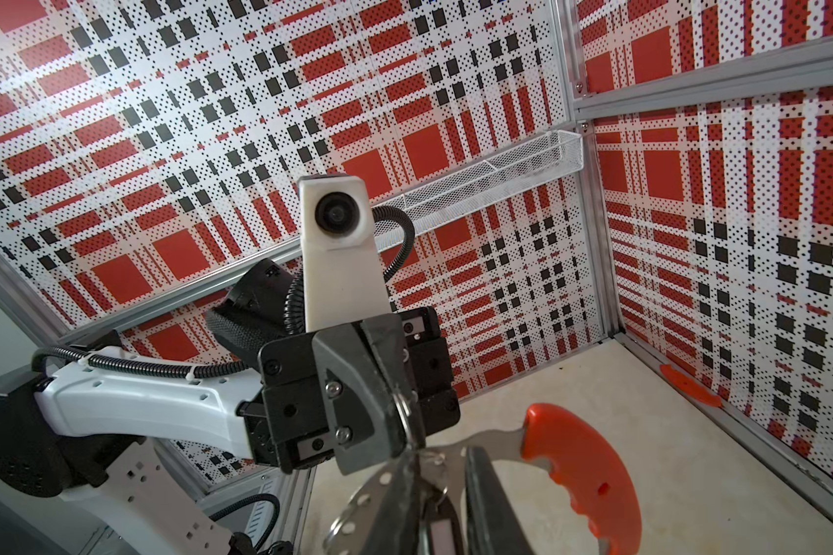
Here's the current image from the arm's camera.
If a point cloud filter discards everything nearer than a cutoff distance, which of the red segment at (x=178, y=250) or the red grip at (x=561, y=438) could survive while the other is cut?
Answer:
the red segment
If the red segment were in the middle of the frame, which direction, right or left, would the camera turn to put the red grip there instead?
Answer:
right
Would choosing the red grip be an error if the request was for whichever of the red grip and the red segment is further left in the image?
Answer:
yes
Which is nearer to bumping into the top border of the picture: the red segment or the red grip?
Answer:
the red segment
